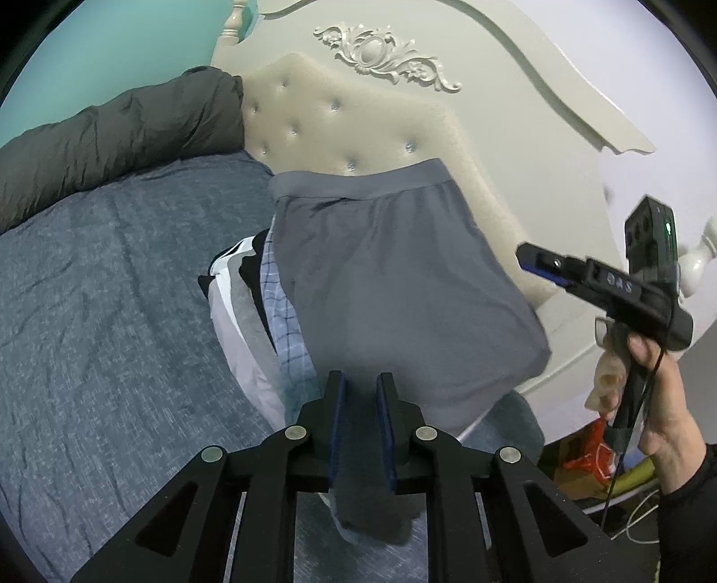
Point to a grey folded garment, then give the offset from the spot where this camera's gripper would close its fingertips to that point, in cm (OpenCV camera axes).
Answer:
[395, 287], offset (2.3, -4.6, 4.8)

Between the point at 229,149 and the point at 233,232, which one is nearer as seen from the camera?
the point at 233,232

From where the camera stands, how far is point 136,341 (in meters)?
0.301

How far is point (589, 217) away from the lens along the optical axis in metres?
0.292

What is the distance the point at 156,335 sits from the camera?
1.056 ft

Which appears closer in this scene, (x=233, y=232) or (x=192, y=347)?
(x=192, y=347)

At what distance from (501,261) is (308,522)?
46.5cm

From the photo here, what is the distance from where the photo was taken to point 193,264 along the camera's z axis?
0.416 m

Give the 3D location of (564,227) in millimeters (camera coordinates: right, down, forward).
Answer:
(315, -121, 327)

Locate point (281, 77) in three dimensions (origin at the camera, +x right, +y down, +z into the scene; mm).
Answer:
(-192, -556, 484)

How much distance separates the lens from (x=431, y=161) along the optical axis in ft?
0.817

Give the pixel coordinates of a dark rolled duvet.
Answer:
(112, 130)

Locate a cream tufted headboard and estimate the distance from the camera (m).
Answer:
(336, 103), 0.447 m

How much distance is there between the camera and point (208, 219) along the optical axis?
486mm

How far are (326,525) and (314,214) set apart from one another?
0.331 metres

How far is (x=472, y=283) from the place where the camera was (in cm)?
19.9

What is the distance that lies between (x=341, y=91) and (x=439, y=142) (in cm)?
23.6

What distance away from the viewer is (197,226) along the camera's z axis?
0.467 m

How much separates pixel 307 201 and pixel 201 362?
274 millimetres
